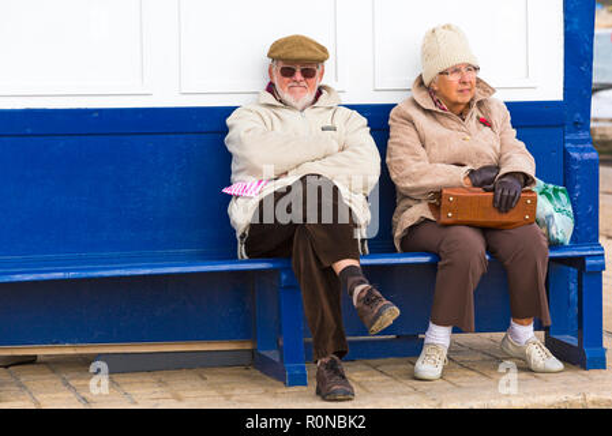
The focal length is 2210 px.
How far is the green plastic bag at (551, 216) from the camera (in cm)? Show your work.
Opposite edges: (550, 183), (556, 245)
Physical size ≈ 29.9 cm
Apparent size = √((556 − 550)² + (245 − 183)²) = 62 px
Distance = focal length × physical size ÷ apparent size = 2210 × 29.9 ÷ 62 = 1065.8 cm
